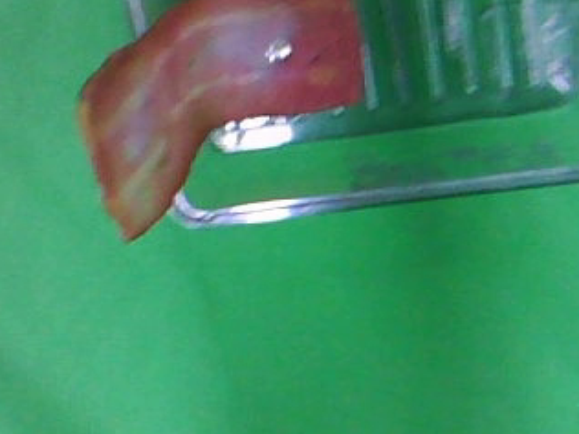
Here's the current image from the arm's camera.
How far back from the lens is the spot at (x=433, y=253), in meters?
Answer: 0.304 m
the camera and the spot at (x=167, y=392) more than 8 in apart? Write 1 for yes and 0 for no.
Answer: 1
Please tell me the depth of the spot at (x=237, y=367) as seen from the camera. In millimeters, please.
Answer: 321 mm
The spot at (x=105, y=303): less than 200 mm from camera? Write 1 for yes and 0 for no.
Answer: 0
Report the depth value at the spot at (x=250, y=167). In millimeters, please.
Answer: 295 mm
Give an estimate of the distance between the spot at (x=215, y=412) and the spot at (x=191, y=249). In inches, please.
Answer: 2.4 in
